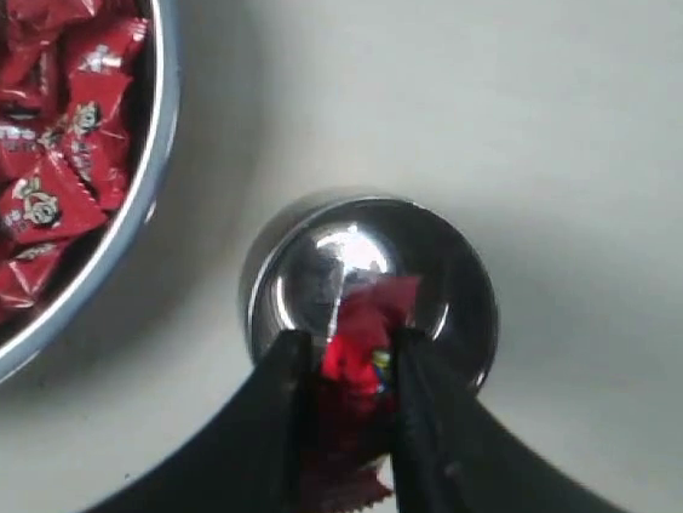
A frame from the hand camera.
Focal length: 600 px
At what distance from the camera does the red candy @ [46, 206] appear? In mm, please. 193
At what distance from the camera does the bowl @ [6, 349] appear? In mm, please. 176
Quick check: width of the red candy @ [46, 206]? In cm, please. 3.0
